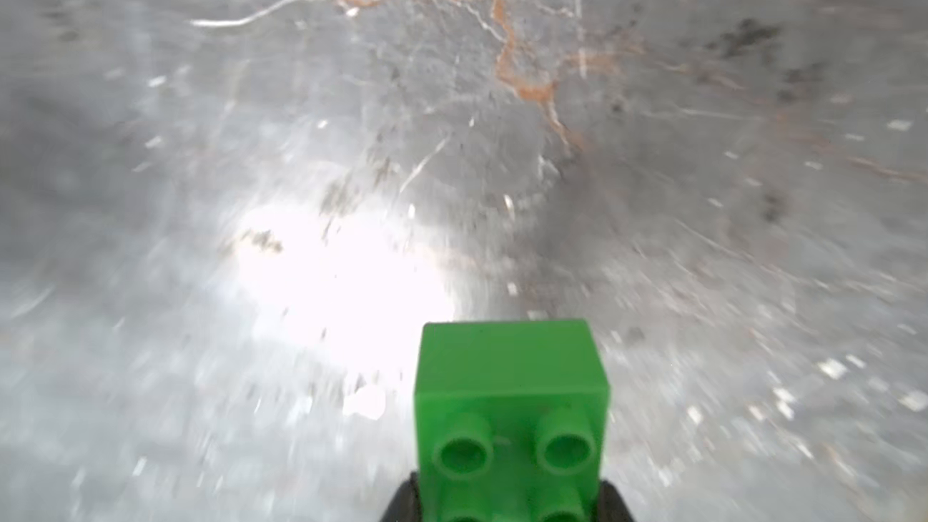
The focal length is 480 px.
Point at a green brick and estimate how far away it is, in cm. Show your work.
Position in the image: (510, 395)
Edge pixels: (419, 489), (597, 489)
Span in pixels = 597 - 419 = 178 px
Physical span ~ 3.0 cm
Depth = focal length * physical span / span in pixels = 480 * 3.0 / 178 = 8.1 cm
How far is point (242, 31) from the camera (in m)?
0.115
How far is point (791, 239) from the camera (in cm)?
14.4
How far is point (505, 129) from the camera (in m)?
0.127
